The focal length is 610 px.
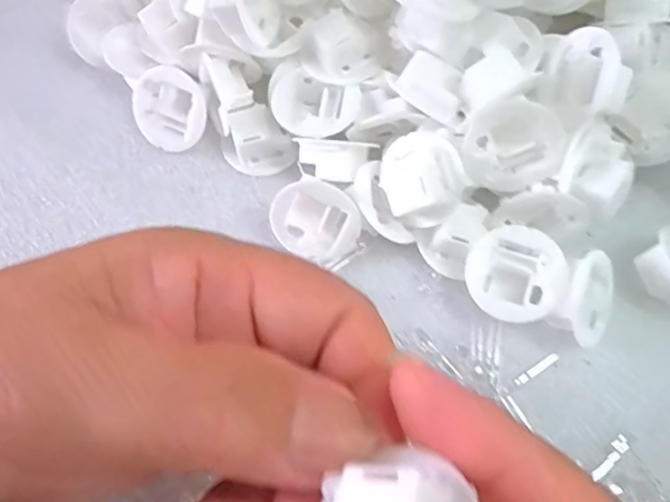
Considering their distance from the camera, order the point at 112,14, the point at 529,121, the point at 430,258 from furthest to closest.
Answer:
the point at 112,14
the point at 430,258
the point at 529,121

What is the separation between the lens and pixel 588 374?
0.702 ft

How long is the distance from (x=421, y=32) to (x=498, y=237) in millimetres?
76

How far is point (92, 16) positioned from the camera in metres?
0.256

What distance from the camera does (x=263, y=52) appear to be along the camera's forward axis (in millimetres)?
234

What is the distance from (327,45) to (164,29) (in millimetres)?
70

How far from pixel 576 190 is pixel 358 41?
0.315 feet

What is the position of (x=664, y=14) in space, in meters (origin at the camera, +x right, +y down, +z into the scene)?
(0.120, -0.086, 0.222)

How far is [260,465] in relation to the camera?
10.8cm

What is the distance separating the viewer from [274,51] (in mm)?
234

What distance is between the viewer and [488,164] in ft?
0.700

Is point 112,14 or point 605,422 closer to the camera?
point 605,422

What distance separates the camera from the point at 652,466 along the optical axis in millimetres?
199

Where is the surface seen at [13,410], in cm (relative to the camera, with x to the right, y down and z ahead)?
(-5.6, 2.8, 10.6)

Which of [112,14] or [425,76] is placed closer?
[425,76]

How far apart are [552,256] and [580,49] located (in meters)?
0.072

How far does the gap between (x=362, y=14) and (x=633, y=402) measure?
17.2cm

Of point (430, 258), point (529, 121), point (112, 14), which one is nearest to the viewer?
point (529, 121)

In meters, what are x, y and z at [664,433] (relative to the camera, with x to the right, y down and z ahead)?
(0.110, 0.061, 0.205)

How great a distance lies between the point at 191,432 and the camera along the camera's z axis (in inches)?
4.09

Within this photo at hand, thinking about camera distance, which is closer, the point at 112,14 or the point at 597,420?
the point at 597,420

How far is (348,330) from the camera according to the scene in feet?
0.420

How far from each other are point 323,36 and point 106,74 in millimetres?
105
